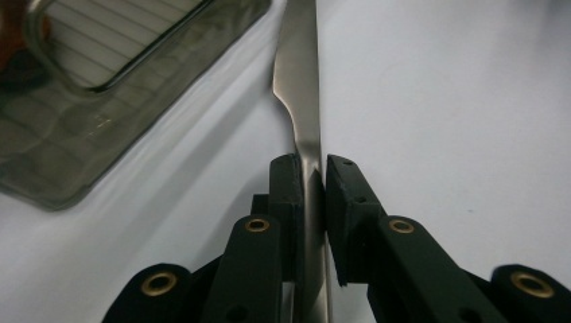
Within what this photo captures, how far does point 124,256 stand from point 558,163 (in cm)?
18.1

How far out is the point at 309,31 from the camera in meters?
0.136

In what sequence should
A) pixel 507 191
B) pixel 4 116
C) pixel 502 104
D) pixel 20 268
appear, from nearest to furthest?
pixel 4 116 < pixel 20 268 < pixel 507 191 < pixel 502 104

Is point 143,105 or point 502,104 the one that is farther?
point 502,104

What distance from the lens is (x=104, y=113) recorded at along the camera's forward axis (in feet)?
0.321

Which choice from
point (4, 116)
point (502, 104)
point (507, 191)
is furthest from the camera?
point (502, 104)

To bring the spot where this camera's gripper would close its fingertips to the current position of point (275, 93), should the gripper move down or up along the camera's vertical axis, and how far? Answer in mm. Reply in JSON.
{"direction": "up", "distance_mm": 36}

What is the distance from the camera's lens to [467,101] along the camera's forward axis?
141 millimetres

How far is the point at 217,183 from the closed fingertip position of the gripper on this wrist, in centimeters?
3.6

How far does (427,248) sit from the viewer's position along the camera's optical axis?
6.0cm

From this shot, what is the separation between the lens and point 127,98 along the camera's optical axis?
4.08 inches

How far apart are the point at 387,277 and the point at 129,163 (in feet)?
0.340

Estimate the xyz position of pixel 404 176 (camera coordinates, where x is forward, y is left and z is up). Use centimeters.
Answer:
(12.1, -4.9, -0.6)

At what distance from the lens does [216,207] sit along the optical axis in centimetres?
11.1

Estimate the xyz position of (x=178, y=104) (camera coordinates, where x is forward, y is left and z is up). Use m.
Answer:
(0.131, 0.048, 0.026)

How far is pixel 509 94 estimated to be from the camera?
0.144 meters

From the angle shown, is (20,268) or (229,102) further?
(229,102)

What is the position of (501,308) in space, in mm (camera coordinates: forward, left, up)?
(53, -39, -27)

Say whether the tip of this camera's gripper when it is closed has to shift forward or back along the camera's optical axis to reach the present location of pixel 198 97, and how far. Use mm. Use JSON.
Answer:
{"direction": "forward", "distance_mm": 20}

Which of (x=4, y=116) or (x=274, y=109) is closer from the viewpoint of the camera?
(x=4, y=116)

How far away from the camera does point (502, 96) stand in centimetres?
14.4

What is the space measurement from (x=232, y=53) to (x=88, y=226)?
99 millimetres

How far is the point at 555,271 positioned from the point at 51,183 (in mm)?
178

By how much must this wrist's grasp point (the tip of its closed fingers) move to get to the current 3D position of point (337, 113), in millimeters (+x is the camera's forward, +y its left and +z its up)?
(20, -14, 29)

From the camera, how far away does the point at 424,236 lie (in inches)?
2.52

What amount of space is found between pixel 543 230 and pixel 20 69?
177mm
